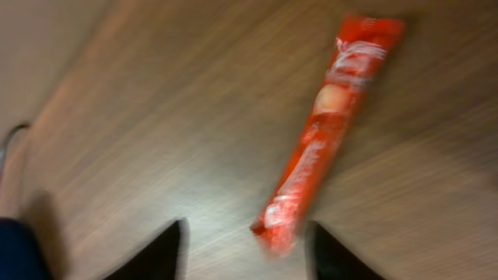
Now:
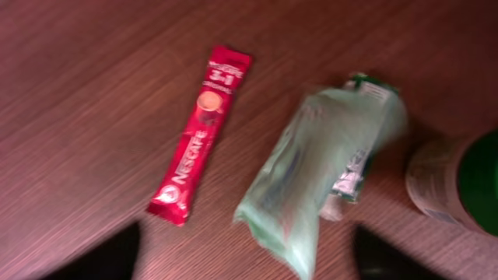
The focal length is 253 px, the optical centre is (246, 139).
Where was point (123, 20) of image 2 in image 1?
out of view
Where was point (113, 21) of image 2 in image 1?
out of view
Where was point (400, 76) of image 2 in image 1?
out of view
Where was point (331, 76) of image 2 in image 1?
out of view
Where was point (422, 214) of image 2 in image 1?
out of view
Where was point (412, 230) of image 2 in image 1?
out of view
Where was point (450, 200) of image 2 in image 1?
out of view
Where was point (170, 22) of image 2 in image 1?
out of view
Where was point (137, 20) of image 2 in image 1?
out of view
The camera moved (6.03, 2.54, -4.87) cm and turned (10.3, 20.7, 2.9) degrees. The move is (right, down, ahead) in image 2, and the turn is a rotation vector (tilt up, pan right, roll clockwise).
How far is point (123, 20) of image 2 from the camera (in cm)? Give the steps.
In image 1: out of view, so can't triangulate
Estimated depth ≈ 24.6 cm
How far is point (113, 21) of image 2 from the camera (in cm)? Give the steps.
In image 1: out of view, so can't triangulate
Estimated depth ≈ 24.7 cm
